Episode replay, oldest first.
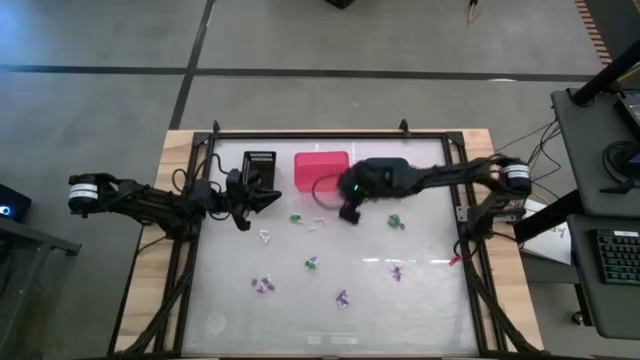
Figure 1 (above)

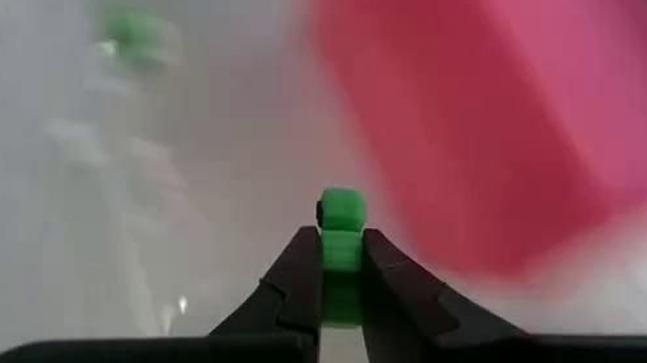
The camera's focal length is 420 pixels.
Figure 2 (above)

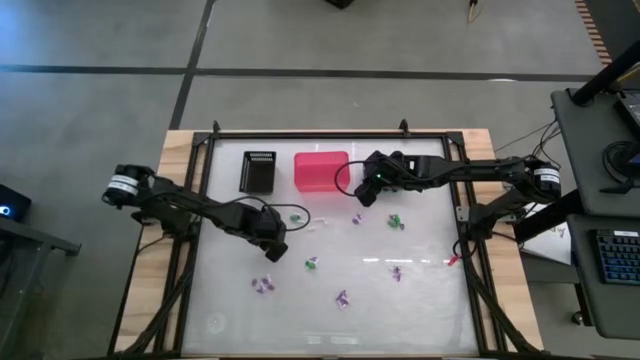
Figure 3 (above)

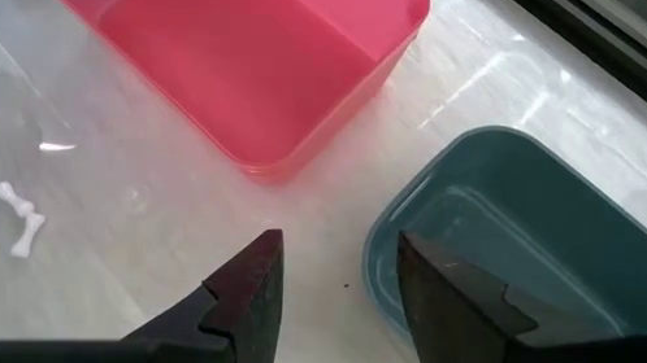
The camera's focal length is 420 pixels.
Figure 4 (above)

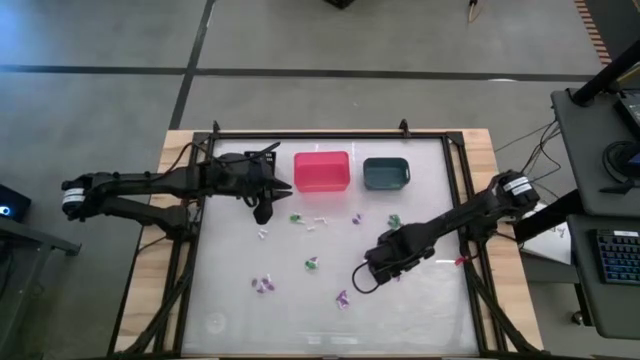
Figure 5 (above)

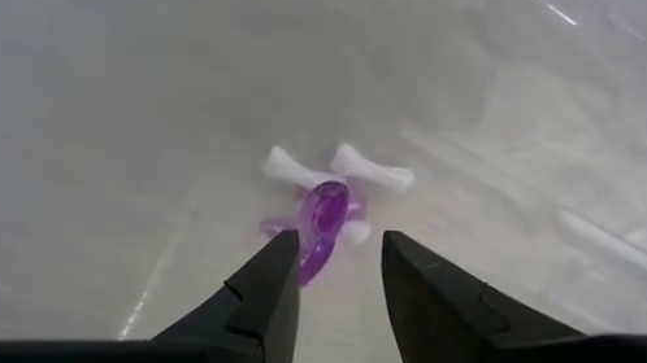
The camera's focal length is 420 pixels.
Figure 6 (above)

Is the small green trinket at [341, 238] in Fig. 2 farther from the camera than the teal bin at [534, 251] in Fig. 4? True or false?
false
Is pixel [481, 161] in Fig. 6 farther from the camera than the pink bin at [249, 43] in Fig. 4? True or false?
false
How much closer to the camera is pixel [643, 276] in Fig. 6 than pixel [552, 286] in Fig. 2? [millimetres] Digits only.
55
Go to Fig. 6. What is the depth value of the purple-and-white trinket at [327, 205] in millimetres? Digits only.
129
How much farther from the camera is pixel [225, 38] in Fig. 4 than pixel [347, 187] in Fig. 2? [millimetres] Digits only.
56
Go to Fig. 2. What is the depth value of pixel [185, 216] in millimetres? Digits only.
196
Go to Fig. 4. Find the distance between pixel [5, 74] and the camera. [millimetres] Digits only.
254
